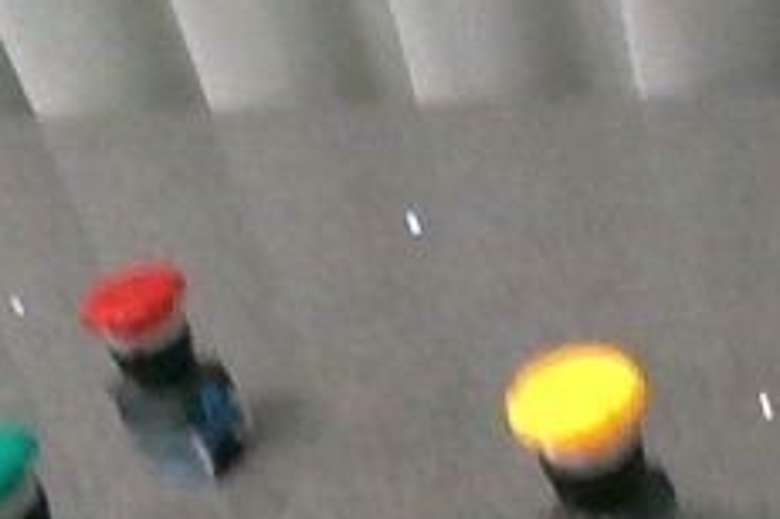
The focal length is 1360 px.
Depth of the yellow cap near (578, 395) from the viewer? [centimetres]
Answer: 36.3 cm
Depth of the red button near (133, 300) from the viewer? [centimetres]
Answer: 47.2 cm
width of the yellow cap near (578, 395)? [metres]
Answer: 0.037 m
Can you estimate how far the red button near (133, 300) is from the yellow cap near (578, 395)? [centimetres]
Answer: 19.0 cm
